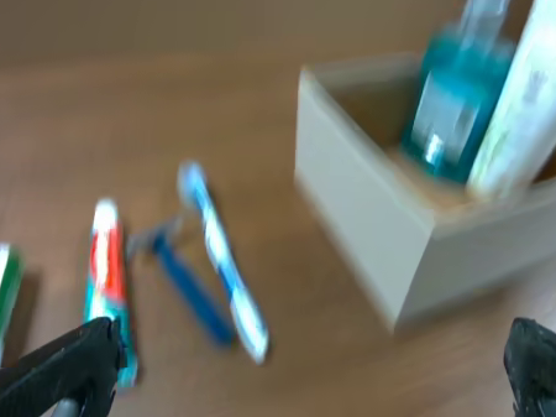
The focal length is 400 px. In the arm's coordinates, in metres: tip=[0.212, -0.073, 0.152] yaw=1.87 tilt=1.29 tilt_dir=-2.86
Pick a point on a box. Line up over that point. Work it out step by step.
Box: pixel (431, 244)
Where the gripper would land: below the picture
Offset right in the picture: about 0.069 m
Offset up in the picture: about 0.099 m
Picture right, in the arm's axes = (cos(yaw), sin(yaw)) = (cos(1.87), sin(1.87)) = (-0.295, 0.956)
Picture up, in the arm's axes = (-sin(yaw), cos(yaw)) = (-0.956, -0.295)
Move = offset right * picture right + offset up * picture up = 0.069 * (-0.295, 0.956) + 0.099 * (-0.956, -0.295) = (-0.115, 0.037) m
Goal = tip + move = (0.212, -0.073) + (-0.115, 0.037) = (0.097, -0.036) m
Length of the move = sqrt((-0.115)^2 + 0.037^2) = 0.121 m
Lined up already (within 0.02 m)? 0.121 >= 0.02, so no
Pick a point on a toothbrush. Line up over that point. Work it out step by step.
Toothbrush: pixel (193, 189)
Where the gripper would land: below the picture
Offset right in the picture: about -0.097 m
Offset up in the picture: about 0.213 m
Picture right, in the arm's axes = (cos(yaw), sin(yaw)) = (cos(1.87), sin(1.87)) = (-0.295, 0.956)
Picture up, in the arm's axes = (-sin(yaw), cos(yaw)) = (-0.956, -0.295)
Move = offset right * picture right + offset up * picture up = -0.097 * (-0.295, 0.956) + 0.213 * (-0.956, -0.295) = (-0.175, -0.156) m
Goal = tip + move = (0.212, -0.073) + (-0.175, -0.156) = (0.037, -0.229) m
Length of the move = sqrt((-0.175)^2 + (-0.156)^2) = 0.234 m
Lined up already (within 0.02 m)? 0.234 >= 0.02, so no
